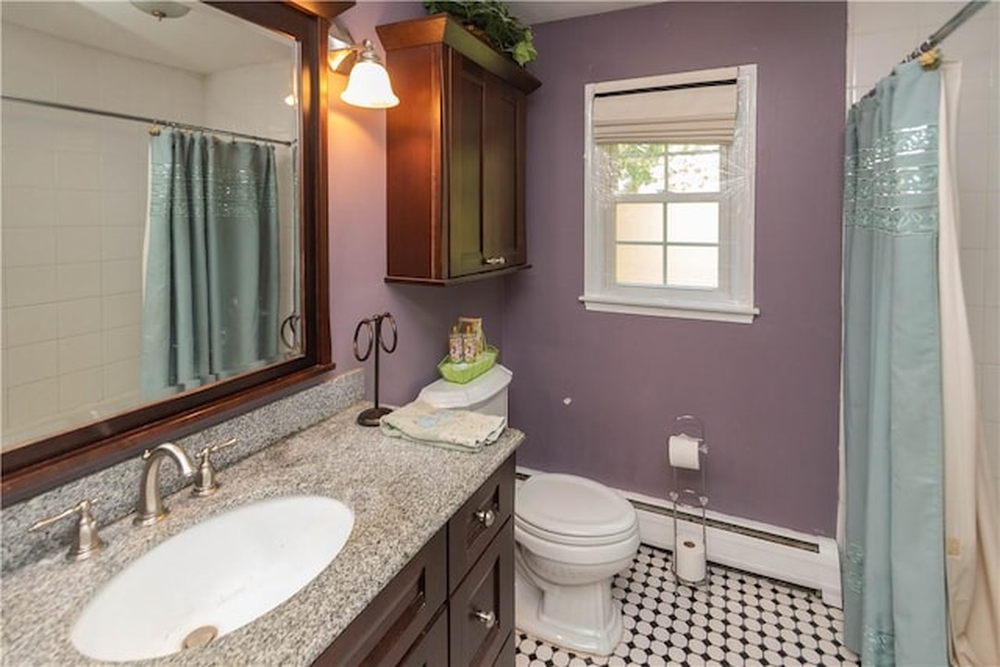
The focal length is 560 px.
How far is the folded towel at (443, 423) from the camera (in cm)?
147.5
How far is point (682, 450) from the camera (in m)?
2.261
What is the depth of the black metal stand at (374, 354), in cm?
172.8
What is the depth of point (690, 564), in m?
2.207
